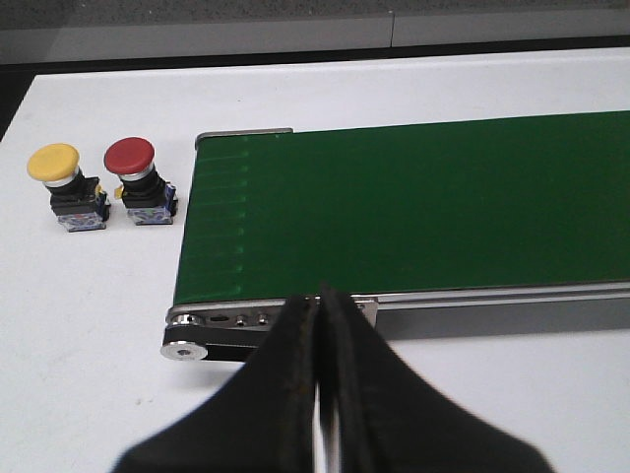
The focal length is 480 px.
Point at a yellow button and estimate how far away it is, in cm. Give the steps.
Position in the image: (53, 163)
Endpoints: (29, 162), (77, 162)
Size in the image = 77 - 29 = 48 px
Real size ≈ 3.7 cm
Distance from the camera = focal length * real size / size in the image = 480 * 3.7 / 48 = 37.0 cm
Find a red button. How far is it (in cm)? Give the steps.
Position in the image: (130, 155)
Endpoints: (104, 155), (153, 155)
Size in the image = 153 - 104 = 49 px
Real size ≈ 3.7 cm
Distance from the camera = focal length * real size / size in the image = 480 * 3.7 / 49 = 36.2 cm
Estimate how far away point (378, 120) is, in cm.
49.8
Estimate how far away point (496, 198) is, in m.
0.343
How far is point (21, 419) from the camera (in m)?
0.332
